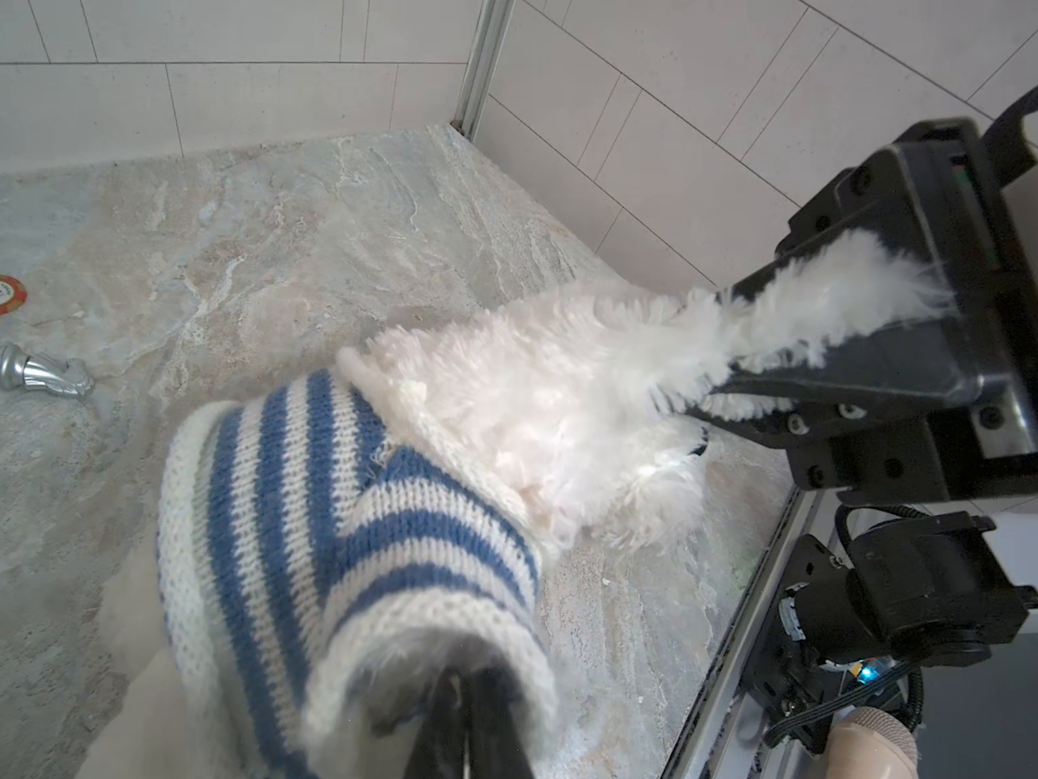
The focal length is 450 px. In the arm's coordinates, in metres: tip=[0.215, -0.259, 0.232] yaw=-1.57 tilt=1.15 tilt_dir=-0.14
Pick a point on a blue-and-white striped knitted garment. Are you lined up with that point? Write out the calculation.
Blue-and-white striped knitted garment: pixel (328, 546)
Going straight down, the gripper lands at: (346, 768)
Error right in the image ~ -0.031 m
Error up in the image ~ 0.030 m
Image right, in the arm's axes = (cos(yaw), sin(yaw)) = (cos(-1.57), sin(-1.57)) = (0.001, -1.000)
Image up, in the arm's axes = (-sin(yaw), cos(yaw)) = (1.000, 0.001)
Move = error right * image right + error up * image up = -0.031 * (0.001, -1.000) + 0.030 * (1.000, 0.001) = (0.030, 0.031) m
Goal = tip + move = (0.215, -0.259) + (0.030, 0.031) = (0.245, -0.228) m
Distance to move = sqrt(0.030**2 + 0.031**2) = 0.043 m
Lined up (within 0.02 m)? 0.043 >= 0.02, so no
